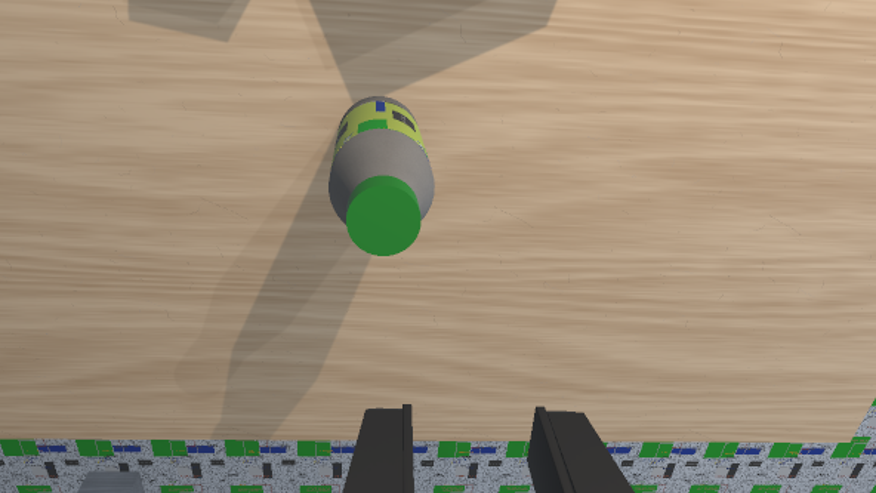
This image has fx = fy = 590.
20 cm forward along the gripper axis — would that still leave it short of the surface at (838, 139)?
Yes.
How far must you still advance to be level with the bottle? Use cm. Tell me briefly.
Estimated 15.8 cm.
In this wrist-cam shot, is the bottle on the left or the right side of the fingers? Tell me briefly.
The bottle? left.
